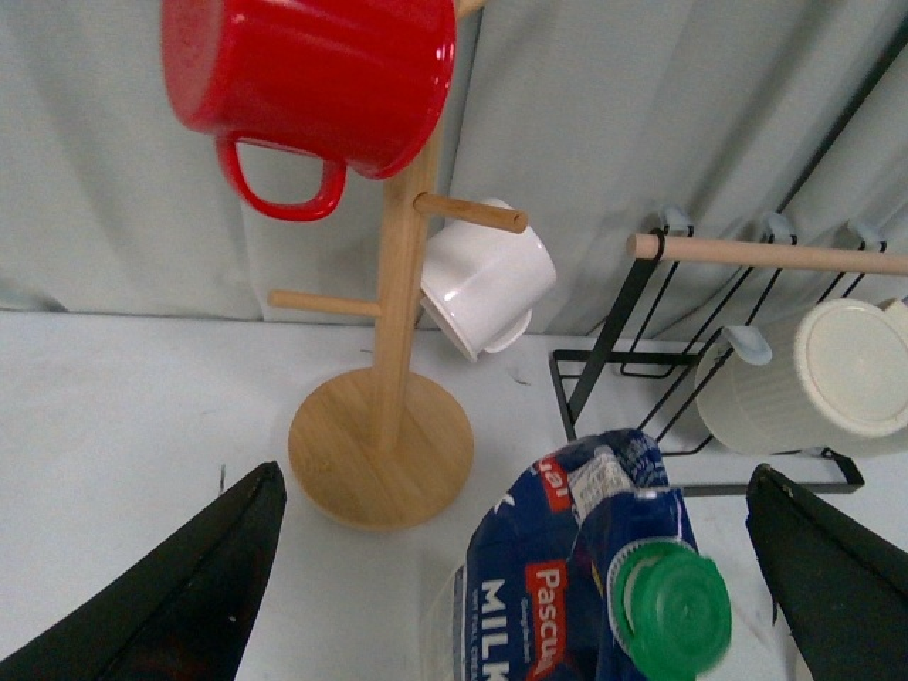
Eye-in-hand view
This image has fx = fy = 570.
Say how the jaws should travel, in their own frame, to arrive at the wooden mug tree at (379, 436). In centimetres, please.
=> Left 5.7 centimetres; down 16.3 centimetres; forward 21.2 centimetres
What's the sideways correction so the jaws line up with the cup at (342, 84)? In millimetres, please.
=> Left 41 millimetres
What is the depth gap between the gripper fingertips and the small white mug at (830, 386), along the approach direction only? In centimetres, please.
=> 16.0 centimetres
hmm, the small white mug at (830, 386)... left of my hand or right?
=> Right
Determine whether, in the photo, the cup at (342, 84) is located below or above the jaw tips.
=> Above
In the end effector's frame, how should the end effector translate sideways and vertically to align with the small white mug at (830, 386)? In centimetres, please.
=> Right 18.3 centimetres; down 9.0 centimetres
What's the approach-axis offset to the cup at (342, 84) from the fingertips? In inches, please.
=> 4.0 inches
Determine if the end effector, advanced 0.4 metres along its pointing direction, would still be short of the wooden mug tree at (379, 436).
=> No
